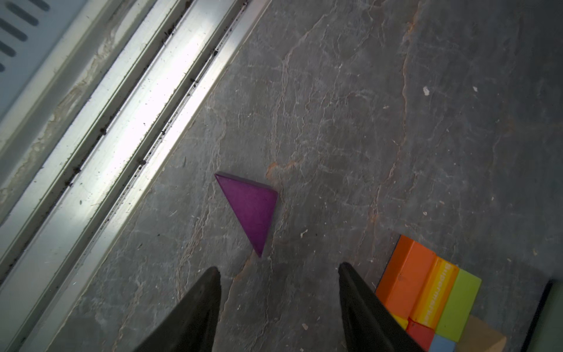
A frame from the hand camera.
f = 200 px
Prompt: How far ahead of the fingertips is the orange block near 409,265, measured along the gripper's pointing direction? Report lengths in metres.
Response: ~0.056 metres

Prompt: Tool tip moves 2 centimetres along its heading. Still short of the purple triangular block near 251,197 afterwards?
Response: yes

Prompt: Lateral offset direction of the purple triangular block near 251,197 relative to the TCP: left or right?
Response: left

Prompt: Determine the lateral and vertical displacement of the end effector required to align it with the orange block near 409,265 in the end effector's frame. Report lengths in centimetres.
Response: 11.3 centimetres to the right, 5.6 centimetres down

